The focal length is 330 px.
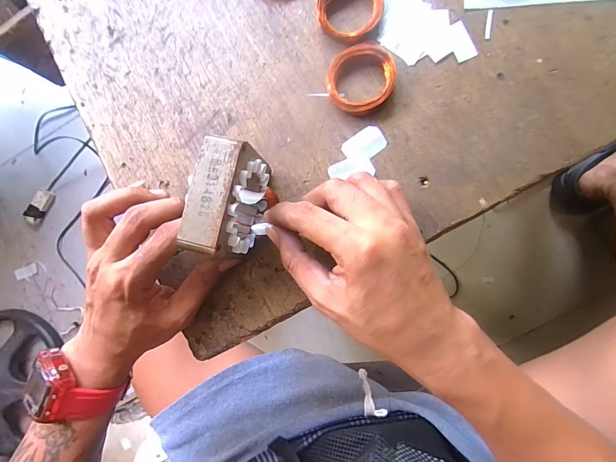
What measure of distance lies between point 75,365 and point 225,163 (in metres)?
0.200

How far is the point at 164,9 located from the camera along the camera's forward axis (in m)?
0.292

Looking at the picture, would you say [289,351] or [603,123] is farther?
[289,351]

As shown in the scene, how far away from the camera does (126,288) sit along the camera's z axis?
21.9 cm

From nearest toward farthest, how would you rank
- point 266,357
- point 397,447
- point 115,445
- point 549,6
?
point 549,6 → point 397,447 → point 266,357 → point 115,445

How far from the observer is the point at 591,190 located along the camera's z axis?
2.006 feet

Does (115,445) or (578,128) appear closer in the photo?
(578,128)

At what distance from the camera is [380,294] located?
0.187m

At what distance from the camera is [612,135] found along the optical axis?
0.236 metres

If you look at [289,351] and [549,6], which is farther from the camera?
[289,351]

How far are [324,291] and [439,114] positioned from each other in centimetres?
16.5

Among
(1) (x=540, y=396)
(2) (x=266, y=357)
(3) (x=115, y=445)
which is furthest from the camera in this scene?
(3) (x=115, y=445)

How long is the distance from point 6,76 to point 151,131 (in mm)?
1235

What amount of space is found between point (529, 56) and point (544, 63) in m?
0.012

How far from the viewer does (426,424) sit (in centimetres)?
34.9

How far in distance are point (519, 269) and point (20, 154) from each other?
1.483 metres

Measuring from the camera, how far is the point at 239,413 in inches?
15.43

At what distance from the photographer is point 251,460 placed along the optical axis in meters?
0.363

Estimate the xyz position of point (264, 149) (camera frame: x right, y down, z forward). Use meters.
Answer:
(-0.036, -0.068, 0.271)

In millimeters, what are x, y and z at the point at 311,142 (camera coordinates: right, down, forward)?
(3, -73, 267)

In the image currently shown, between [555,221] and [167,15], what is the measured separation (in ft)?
2.567

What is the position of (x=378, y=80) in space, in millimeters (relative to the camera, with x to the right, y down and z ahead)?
(57, -120, 260)

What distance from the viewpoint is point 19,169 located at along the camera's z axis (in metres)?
1.070
